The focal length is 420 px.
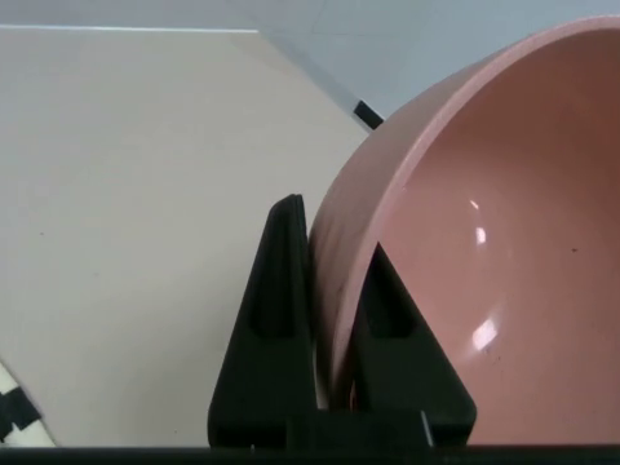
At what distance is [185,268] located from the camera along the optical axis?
39.7 centimetres

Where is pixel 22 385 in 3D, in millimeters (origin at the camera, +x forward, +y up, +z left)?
(273, -103, 194)

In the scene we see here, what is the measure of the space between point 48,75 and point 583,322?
58.3cm

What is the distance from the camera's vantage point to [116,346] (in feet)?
1.043

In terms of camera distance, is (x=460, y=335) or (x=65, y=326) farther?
(x=65, y=326)

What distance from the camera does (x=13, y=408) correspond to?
249mm

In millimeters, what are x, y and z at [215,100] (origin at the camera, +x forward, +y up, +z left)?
(629, 198, 143)

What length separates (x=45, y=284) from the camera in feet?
1.065

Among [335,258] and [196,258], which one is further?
[196,258]

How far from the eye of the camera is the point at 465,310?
0.170m

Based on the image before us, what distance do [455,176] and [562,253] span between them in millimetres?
52

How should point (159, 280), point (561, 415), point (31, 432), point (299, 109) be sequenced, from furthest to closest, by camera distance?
point (299, 109), point (159, 280), point (31, 432), point (561, 415)

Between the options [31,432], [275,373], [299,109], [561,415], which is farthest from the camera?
[299,109]

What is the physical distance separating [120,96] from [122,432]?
419 millimetres

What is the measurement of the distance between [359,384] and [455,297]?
0.109 m

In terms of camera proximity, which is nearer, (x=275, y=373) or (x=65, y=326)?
(x=275, y=373)

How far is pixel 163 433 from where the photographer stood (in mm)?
293

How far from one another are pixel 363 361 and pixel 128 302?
32.1cm

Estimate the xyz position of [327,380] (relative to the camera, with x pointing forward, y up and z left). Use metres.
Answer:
(0.077, -0.027, -0.003)

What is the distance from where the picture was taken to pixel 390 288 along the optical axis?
0.086m

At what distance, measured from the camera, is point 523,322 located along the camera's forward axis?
17.0cm

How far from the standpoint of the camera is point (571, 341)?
165 mm

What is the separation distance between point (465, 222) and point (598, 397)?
0.077m
